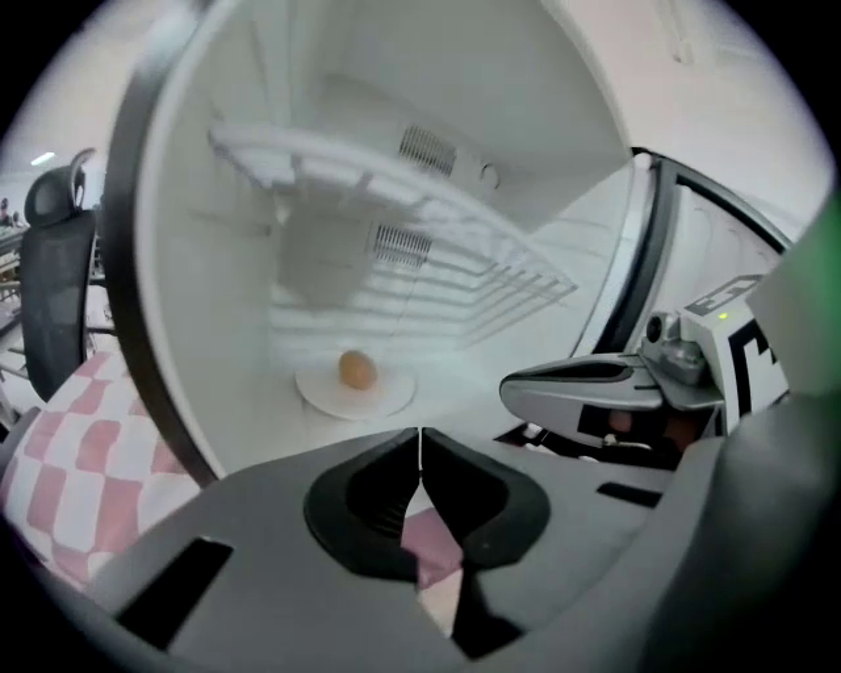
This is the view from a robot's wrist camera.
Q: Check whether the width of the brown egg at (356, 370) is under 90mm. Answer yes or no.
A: yes
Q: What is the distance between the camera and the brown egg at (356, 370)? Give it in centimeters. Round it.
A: approximately 23cm
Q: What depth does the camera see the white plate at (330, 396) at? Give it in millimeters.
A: approximately 215mm
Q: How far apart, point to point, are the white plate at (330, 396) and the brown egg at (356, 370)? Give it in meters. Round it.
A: approximately 0.04m
